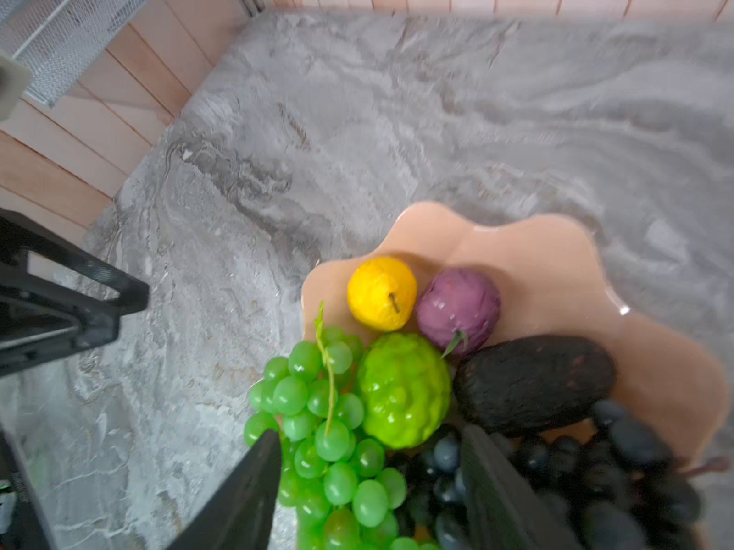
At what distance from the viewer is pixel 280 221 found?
0.36 m

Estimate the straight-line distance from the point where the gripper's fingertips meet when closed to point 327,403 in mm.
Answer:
83

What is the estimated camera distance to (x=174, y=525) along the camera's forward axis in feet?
0.90

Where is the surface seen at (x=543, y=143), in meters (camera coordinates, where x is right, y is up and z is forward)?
(0.168, 0.117, 0.289)

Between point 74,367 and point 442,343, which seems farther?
point 74,367

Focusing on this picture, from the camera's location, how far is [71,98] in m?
0.48

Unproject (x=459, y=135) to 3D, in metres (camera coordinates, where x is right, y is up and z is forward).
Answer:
(0.098, 0.139, 0.324)

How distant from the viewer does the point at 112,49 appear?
1.632 feet

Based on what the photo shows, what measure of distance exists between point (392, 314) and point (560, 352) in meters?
0.10

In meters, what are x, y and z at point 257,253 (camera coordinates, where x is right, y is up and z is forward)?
(-0.128, 0.023, 0.358)

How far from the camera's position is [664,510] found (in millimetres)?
123

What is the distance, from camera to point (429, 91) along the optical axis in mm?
360

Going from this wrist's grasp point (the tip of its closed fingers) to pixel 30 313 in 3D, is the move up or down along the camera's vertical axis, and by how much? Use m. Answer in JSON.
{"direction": "up", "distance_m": 0.034}

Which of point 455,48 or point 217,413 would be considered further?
point 455,48

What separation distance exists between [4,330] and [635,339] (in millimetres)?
308

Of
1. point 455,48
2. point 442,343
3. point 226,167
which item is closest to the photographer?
point 442,343

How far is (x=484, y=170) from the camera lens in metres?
0.30

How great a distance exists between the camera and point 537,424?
17.1 cm

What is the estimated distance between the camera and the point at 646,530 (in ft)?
0.41

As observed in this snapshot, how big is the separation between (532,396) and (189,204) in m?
0.46

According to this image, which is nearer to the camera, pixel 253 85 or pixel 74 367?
pixel 74 367

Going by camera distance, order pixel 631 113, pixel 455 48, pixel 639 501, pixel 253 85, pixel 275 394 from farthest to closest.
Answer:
pixel 253 85
pixel 455 48
pixel 631 113
pixel 275 394
pixel 639 501

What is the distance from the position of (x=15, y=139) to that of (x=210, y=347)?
1.502 ft

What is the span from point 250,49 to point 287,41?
8.0cm

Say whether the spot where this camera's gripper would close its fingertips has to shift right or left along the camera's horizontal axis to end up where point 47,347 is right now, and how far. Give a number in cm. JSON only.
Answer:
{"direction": "left", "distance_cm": 13.3}

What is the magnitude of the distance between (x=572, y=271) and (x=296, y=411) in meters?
0.19

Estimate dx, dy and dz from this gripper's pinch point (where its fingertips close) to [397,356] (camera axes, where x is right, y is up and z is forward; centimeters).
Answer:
(1.9, 0.1, 10.0)
